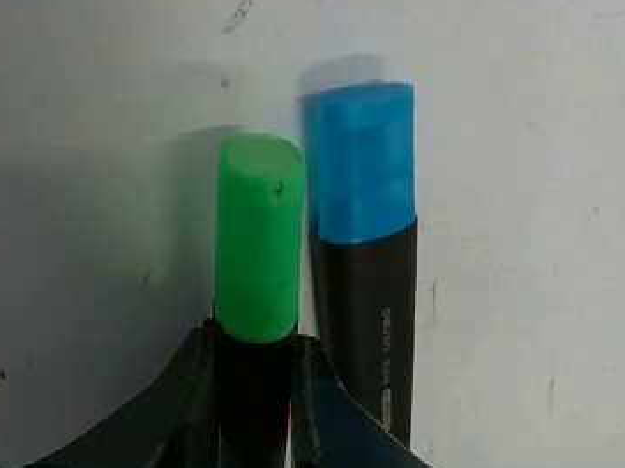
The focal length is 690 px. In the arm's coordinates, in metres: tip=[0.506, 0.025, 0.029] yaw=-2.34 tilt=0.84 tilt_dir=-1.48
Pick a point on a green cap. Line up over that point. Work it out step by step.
Green cap: pixel (262, 184)
Where the gripper would land: (224, 328)
Error right in the picture ≈ -0.012 m, ignoring height (the point only appears right of the landing spot because of the viewpoint)
Error up in the picture ≈ 0.040 m
Picture right, in the arm's axes = (cos(yaw), sin(yaw)) = (cos(-2.34), sin(-2.34)) = (-0.696, -0.718)
Picture up, in the arm's axes = (-sin(yaw), cos(yaw)) = (0.718, -0.696)
Move = error right × picture right + error up × picture up = -0.012 × (-0.696, -0.718) + 0.040 × (0.718, -0.696) = (0.037, -0.019) m
Target = tip + move = (0.506, 0.025) + (0.037, -0.019) = (0.543, 0.006) m
Distance to move = √(0.037² + (-0.019)²) = 0.042 m
Lined up before the move (within 0.02 m)? 0.042 ≥ 0.02, so no
